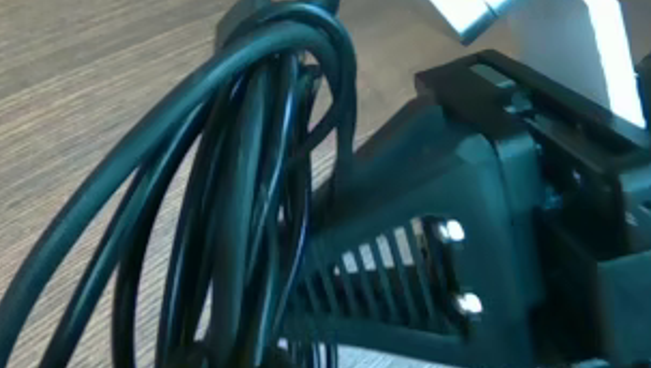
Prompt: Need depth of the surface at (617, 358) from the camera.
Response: 16.2 centimeters

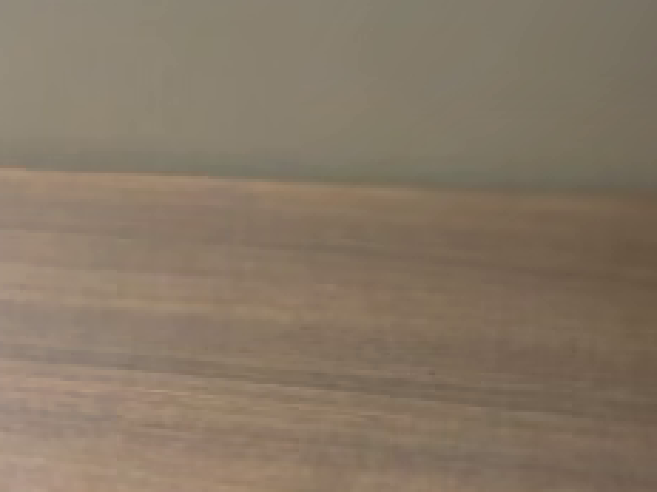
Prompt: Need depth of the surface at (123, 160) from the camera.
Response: 66.5 centimeters

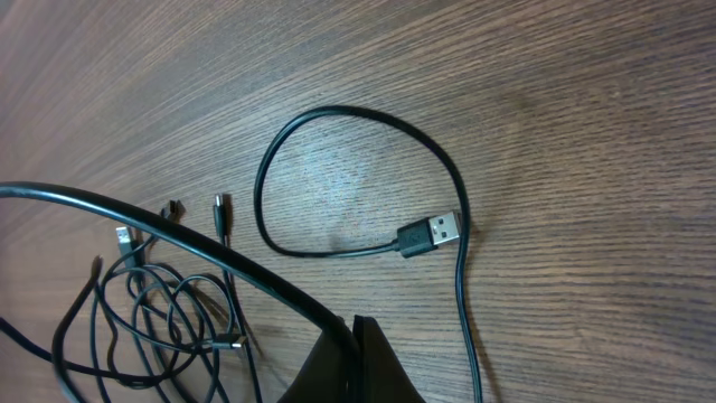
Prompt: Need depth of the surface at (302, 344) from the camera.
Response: 21.6 centimeters

